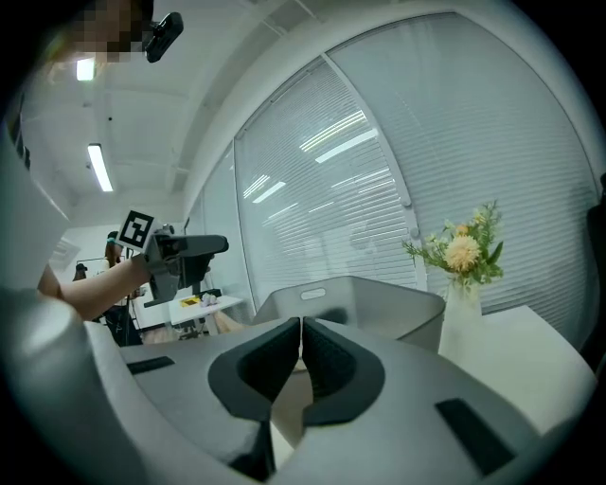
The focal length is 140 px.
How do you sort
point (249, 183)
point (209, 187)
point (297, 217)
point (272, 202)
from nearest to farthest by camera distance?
point (297, 217) → point (272, 202) → point (249, 183) → point (209, 187)

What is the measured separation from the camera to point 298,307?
438 mm

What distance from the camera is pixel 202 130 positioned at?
1834 mm

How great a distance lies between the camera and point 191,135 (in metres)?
1.828

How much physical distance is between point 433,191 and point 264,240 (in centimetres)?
92.8

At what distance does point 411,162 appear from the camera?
417mm

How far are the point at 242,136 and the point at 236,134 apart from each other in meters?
0.161

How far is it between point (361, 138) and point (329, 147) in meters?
0.158

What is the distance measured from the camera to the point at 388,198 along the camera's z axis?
19.24 inches

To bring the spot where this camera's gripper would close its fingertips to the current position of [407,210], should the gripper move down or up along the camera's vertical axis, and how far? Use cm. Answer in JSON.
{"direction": "up", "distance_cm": 17.3}

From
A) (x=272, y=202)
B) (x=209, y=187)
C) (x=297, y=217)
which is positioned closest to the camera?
(x=297, y=217)

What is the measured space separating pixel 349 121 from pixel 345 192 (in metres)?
0.364

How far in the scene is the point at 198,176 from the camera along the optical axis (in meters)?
2.033

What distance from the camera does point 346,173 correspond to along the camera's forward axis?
0.585 metres

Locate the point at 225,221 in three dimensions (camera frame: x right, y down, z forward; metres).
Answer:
(-0.776, -0.232, 1.317)

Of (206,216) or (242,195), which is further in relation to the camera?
(206,216)

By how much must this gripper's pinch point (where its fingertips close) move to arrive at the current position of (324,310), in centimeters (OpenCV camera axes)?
(7.5, 16.2, 33.4)

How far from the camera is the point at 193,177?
226.4 cm

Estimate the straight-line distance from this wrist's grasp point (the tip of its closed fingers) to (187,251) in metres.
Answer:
0.195

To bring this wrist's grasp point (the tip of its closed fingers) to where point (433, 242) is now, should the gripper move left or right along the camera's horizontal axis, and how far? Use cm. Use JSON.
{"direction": "right", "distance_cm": 27.4}

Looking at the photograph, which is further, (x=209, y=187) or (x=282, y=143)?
(x=209, y=187)

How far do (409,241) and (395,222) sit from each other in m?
0.088

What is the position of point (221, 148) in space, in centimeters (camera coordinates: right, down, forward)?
(-100.3, -117.2, 140.7)

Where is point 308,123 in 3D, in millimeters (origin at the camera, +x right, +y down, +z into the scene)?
(27, -699, 683)

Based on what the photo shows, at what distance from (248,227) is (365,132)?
96.9cm

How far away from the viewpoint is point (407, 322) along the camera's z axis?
198mm

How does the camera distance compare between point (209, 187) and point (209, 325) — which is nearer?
point (209, 325)
